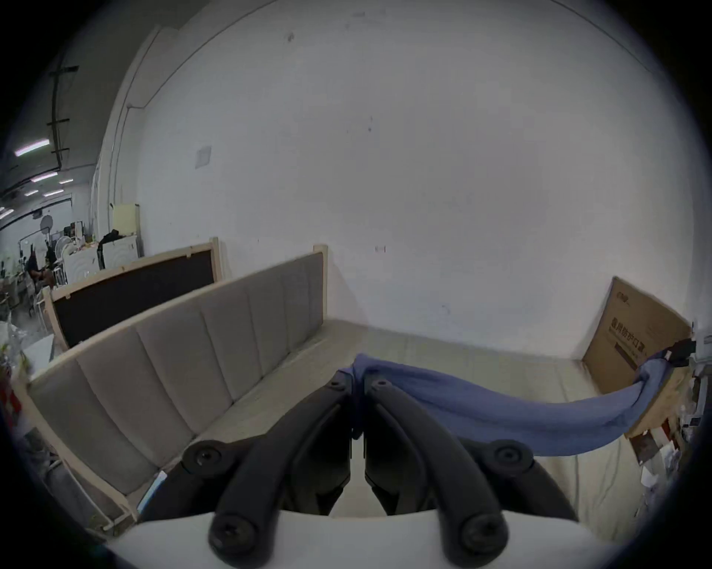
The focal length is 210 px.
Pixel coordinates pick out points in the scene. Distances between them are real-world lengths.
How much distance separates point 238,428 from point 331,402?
57.7cm

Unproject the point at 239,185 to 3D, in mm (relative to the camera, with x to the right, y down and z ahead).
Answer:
(-710, -607, 1063)

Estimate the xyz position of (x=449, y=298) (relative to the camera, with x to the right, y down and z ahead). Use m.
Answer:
(0.405, 0.056, 0.858)

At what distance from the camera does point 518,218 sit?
657mm

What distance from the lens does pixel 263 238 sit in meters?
1.105

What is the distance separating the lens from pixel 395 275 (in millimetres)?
914

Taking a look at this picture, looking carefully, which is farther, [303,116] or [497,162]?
[303,116]

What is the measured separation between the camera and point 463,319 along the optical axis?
858 mm

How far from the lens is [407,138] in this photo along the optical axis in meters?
0.716

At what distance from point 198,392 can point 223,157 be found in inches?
54.99

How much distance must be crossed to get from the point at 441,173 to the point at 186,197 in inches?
74.12

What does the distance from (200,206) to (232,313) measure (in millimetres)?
1330

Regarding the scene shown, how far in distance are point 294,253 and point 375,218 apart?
459 mm

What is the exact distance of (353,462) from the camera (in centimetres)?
38.4

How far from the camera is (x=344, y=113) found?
0.758 m

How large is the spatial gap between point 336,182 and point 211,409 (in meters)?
0.973

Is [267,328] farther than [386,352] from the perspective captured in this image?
No

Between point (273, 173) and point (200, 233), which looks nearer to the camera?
point (273, 173)

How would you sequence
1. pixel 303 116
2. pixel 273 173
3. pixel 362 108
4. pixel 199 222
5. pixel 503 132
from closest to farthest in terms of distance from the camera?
pixel 503 132, pixel 362 108, pixel 303 116, pixel 273 173, pixel 199 222

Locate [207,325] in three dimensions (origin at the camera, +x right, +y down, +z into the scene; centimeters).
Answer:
(-35.7, 9.5, 42.0)

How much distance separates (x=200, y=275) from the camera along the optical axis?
1.142 meters

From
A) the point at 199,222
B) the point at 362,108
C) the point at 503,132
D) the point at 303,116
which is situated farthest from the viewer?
the point at 199,222

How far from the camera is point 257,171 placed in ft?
3.267
